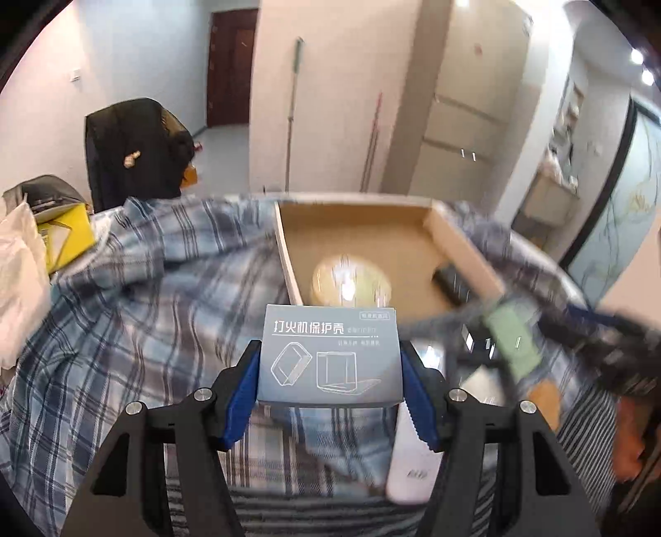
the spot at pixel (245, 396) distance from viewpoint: 3.3 in.
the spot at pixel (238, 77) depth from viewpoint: 109.4 in.
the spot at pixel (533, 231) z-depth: 83.3 in.
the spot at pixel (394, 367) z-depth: 4.0 in.
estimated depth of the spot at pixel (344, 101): 50.9 in.
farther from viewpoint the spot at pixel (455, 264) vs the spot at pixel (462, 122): The spot at pixel (462, 122).
